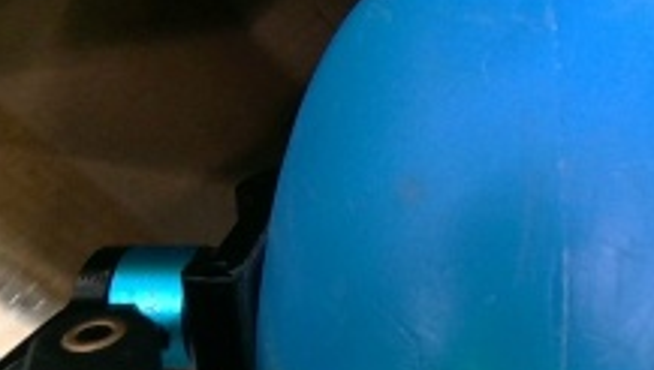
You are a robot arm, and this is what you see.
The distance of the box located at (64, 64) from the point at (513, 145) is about 10 centimeters.
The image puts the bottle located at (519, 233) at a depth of 6 centimeters.
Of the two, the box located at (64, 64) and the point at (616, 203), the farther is the box located at (64, 64).
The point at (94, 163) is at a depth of 12 centimeters.
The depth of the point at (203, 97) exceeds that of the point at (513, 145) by 11 centimeters.
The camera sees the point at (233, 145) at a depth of 17 centimeters.
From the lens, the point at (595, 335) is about 6 centimeters away.
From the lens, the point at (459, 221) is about 7 centimeters away.
